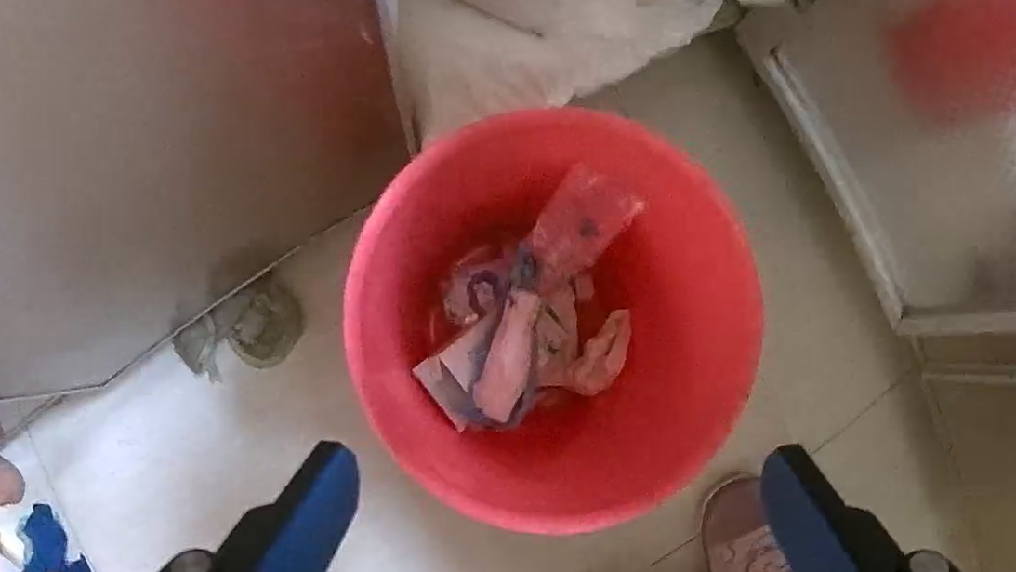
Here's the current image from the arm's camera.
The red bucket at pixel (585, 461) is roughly 22.0 cm across.
